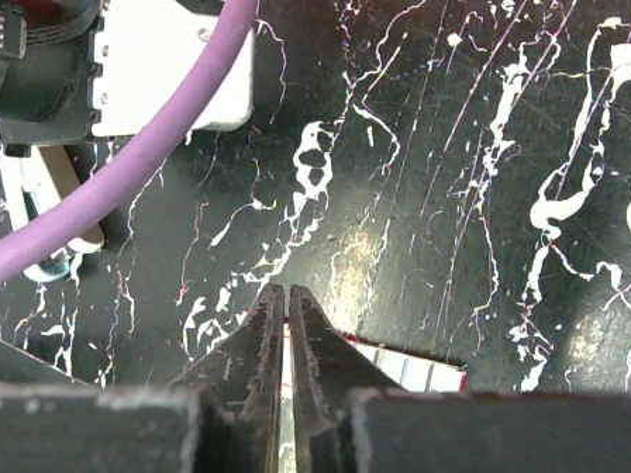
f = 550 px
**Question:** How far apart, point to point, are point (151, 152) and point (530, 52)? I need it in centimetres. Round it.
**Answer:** approx 22 cm

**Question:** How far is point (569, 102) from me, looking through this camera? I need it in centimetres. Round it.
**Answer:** Maybe 26 cm.

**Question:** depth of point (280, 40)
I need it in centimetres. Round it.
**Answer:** Approximately 33 cm.

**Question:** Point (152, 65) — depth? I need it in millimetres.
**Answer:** Maybe 217 mm.

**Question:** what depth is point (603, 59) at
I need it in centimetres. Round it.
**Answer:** Roughly 26 cm from the viewpoint.

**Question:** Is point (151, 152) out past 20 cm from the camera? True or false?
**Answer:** false

